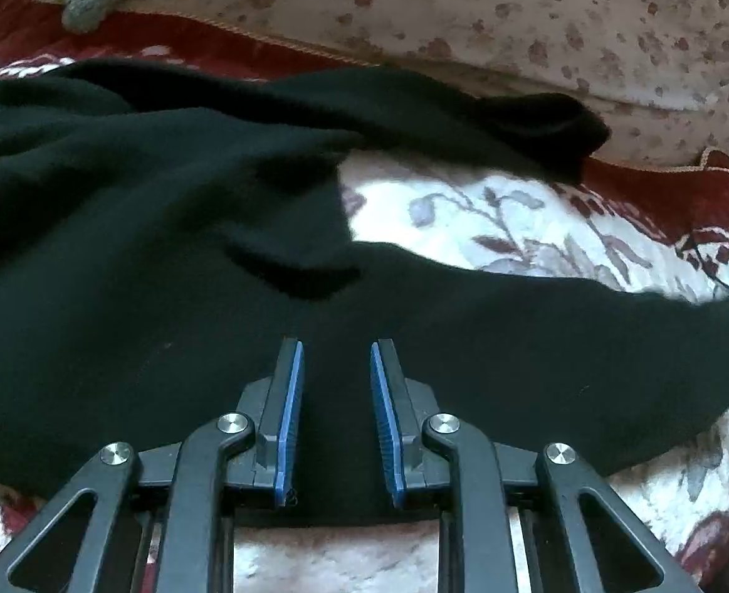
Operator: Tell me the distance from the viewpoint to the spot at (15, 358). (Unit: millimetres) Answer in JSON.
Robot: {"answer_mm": 93}
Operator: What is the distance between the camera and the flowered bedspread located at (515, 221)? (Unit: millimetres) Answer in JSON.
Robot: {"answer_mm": 239}
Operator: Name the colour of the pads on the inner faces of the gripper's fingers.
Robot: blue
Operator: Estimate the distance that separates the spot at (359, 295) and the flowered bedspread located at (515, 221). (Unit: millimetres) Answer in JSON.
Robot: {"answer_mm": 140}
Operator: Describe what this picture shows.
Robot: A two-fingered gripper points towards a dark piece of clothing spread on a red and white floral cover, with a beige patterned fabric behind it.
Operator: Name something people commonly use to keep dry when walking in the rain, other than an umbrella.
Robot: a raincoat
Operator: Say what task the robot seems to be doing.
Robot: handling or folding a garment
